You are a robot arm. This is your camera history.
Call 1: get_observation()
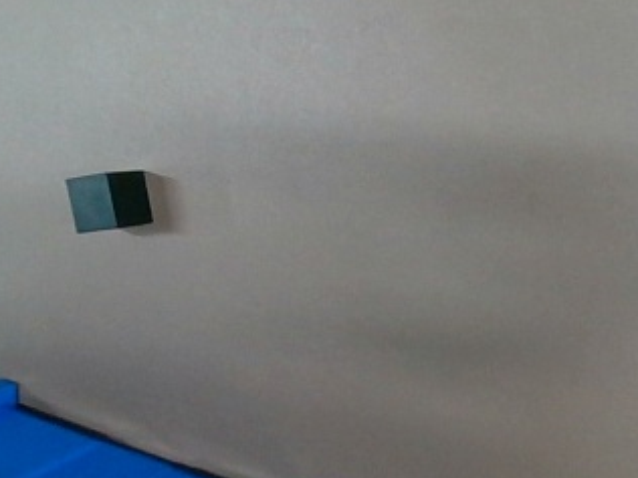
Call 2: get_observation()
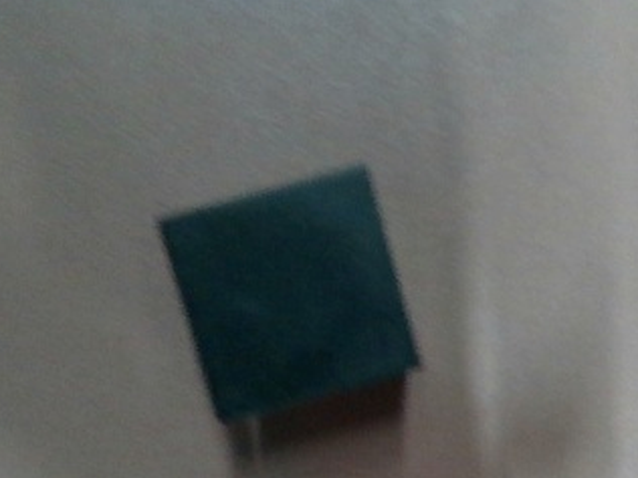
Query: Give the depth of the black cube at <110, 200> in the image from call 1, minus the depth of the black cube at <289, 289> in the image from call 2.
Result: 36.3 cm
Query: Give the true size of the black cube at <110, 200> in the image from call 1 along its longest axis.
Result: 5.0 cm
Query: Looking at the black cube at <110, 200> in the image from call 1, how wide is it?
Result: 3.4 cm
